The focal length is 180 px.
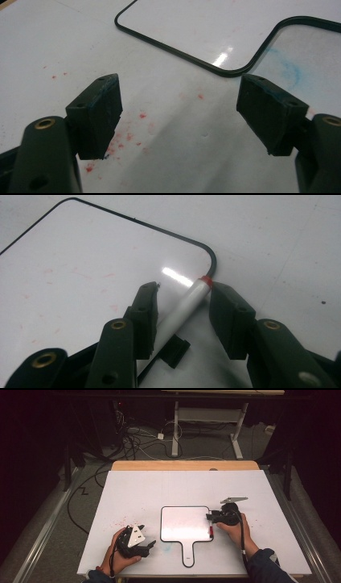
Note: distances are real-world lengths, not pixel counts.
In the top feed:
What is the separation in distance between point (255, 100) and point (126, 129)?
0.089m

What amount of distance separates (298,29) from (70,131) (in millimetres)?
180

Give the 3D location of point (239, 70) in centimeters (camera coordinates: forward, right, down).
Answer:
(13.3, 5.2, -2.0)

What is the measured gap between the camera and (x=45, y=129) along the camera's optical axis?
0.067 metres

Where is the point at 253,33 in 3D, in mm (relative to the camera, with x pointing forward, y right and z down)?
(149, 71, -54)

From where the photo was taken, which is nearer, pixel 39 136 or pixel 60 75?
pixel 39 136

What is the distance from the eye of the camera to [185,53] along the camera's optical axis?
6.01 inches

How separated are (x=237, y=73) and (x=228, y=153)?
0.060m

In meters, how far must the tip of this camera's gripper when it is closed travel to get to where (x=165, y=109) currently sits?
0.029

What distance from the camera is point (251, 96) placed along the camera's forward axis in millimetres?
90

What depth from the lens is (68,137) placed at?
66mm

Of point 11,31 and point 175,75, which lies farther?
point 11,31

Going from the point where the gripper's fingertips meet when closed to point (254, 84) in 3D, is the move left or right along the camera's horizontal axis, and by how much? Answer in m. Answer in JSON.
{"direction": "right", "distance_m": 0.037}

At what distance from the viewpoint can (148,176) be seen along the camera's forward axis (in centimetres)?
11.0

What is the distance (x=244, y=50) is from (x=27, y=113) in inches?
7.78

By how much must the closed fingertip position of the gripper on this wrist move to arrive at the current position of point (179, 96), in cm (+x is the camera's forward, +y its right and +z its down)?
(2.8, 0.2, 0.4)

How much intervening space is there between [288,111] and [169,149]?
0.240ft

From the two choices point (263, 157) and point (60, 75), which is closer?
point (263, 157)

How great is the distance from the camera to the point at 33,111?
15.7cm

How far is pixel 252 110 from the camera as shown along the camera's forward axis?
90 mm

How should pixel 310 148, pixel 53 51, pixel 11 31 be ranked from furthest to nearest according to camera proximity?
1. pixel 11 31
2. pixel 53 51
3. pixel 310 148

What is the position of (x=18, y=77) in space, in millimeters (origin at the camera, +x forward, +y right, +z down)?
(186, -163, -21)

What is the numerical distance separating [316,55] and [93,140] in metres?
0.160

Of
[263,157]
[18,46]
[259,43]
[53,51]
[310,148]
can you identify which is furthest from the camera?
[18,46]

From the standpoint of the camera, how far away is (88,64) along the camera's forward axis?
175 millimetres

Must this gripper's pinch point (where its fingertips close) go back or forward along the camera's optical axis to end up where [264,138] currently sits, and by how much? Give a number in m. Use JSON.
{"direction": "back", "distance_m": 0.026}

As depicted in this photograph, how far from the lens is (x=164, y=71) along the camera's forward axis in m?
0.151
